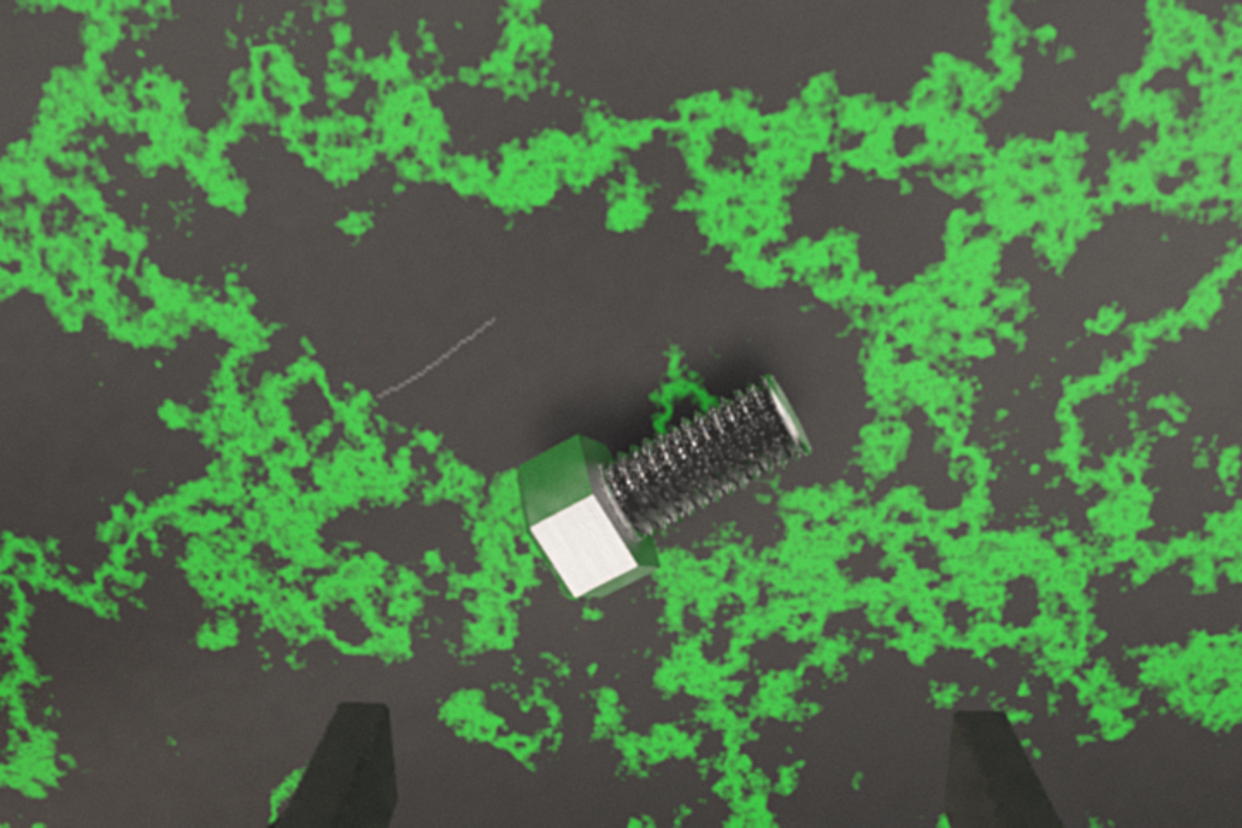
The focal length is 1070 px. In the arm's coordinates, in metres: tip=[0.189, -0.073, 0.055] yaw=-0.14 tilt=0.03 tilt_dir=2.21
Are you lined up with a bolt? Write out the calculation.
Bolt: at (647, 487)
Going straight down, the gripper lands at: (679, 488)
Offset right in the picture ≈ -0.006 m
Offset up in the picture ≈ 0.001 m
Picture right, in the arm's axes = (cos(yaw), sin(yaw)) = (cos(-0.14), sin(-0.14)) = (0.990, -0.140)
Picture up, in the arm's axes = (-sin(yaw), cos(yaw)) = (0.140, 0.990)
Move = offset right × picture right + offset up × picture up = -0.006 × (0.990, -0.140) + 0.001 × (0.140, 0.990) = (-0.006, 0.002) m
Goal = tip + move = (0.189, -0.073) + (-0.006, 0.002) = (0.183, -0.071) m
Distance to move = √((-0.006)² + 0.002²) = 0.006 m
Lined up (within 0.02 m)? 0.006 < 0.02, so yes
